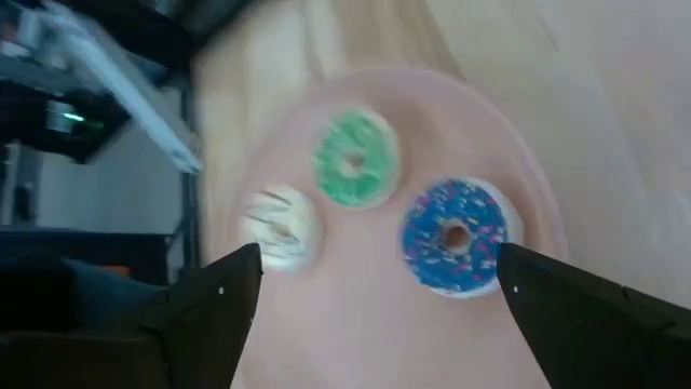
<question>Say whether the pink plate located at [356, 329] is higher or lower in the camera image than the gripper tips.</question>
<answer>Lower</answer>
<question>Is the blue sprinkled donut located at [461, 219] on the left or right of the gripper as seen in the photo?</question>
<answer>right</answer>
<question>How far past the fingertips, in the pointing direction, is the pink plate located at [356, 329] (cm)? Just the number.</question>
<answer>5.0</answer>
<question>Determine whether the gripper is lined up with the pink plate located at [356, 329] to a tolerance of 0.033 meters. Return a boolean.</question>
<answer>False</answer>
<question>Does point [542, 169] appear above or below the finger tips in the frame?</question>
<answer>Above</answer>
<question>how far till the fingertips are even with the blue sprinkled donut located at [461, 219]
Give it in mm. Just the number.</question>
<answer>33</answer>
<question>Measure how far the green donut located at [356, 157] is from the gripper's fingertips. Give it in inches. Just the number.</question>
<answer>3.0</answer>
